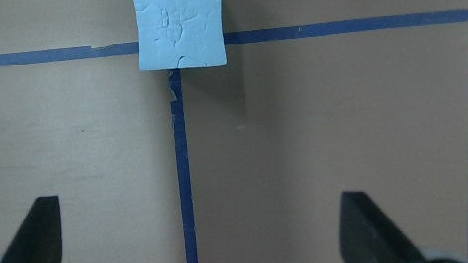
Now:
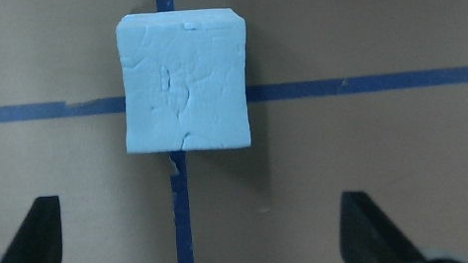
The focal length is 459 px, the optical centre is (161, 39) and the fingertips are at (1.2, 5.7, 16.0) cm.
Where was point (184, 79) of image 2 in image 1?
[179, 18]
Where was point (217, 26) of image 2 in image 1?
out of view
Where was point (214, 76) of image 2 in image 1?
[199, 16]
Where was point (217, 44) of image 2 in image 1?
out of view
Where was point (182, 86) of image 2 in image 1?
[177, 23]
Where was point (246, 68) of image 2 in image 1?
[222, 11]
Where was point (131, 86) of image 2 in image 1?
[141, 24]
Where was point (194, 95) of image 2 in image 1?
[185, 29]
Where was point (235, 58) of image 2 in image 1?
[214, 3]
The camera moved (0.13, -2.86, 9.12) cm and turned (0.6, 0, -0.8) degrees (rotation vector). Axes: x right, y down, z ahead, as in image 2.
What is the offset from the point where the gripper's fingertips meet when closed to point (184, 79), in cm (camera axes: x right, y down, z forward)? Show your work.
Same point in image 1: (179, 18)
Lens distortion: small
With the camera's turn undone = (179, 18) rotated by (-0.6, 0, 0.8) degrees = (179, 23)
Parallax in y = 23 - 79 = -56 px
Pixels from centre = 23 - 39 = -16 px
Depth = (focal length · move down - pixels from centre · move ahead) / parallax = (459 · (-2.86) - (-16) · 9.12) / (-56) = (-1312.74 - (-145.92)) / (-56) = -1166.82 / (-56) = 20.8 cm
Right of the camera = (x - centre x) · depth / focal length = (184 - 161) · 20.8 / 459 = 1.0 cm
Down from the camera = (y - centre y) · depth / focal length = (79 - 39) · 20.8 / 459 = 1.8 cm
From the fingertips = (right, down, depth) - fingertips = (1.0, 1.8, 20.8) - (1.2, 5.7, 16.0) = (-0.2, -3.9, 4.8) cm
Is that point where the fingertips would close? no
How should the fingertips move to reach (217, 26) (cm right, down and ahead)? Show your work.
Same point in image 1: out of view, so can't triangulate
Depth by eye ≈ 20.6 cm
Right of the camera = (x - centre x) · depth / focal length = (217 - 161) · 20.6 / 459 = 2.5 cm
Down from the camera = (y - centre y) · depth / focal length = (26 - 39) · 20.6 / 459 = -0.6 cm
From the fingertips = (right, down, depth) - fingertips = (2.5, -0.6, 20.6) - (1.2, 5.7, 16.0) = (1.3, -6.3, 4.6) cm
Is that point where the fingertips would close? no
